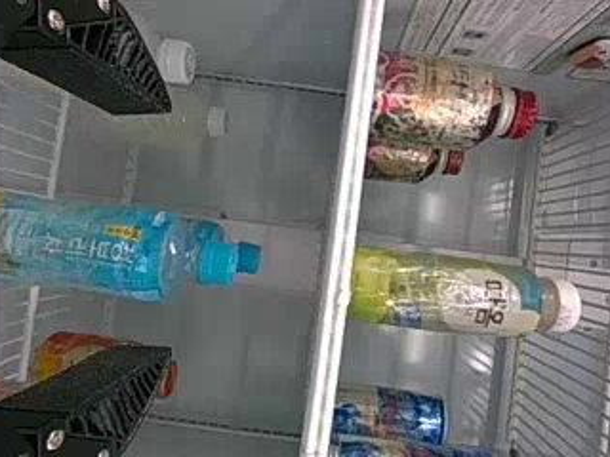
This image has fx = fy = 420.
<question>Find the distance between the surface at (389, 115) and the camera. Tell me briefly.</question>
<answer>29.2 cm or so.</answer>
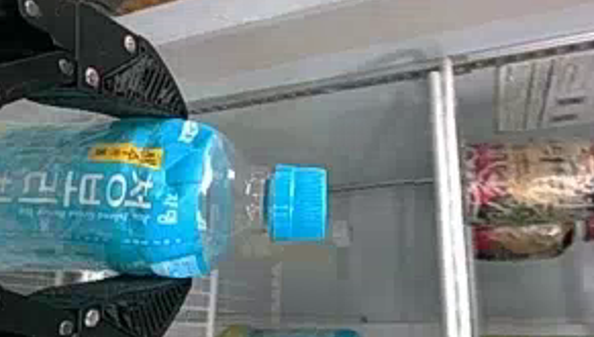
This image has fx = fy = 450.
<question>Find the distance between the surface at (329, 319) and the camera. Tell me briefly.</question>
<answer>62.7 cm or so.</answer>
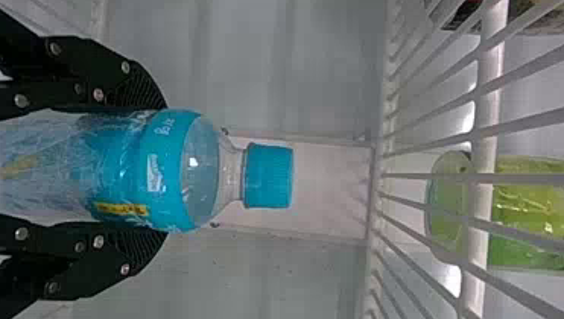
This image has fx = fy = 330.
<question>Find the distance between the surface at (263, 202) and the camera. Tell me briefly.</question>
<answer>16.0 cm or so.</answer>
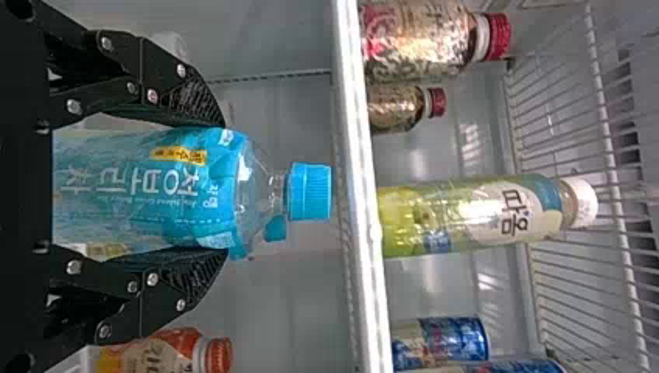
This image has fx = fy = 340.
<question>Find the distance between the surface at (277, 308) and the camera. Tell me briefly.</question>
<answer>52.5 cm or so.</answer>
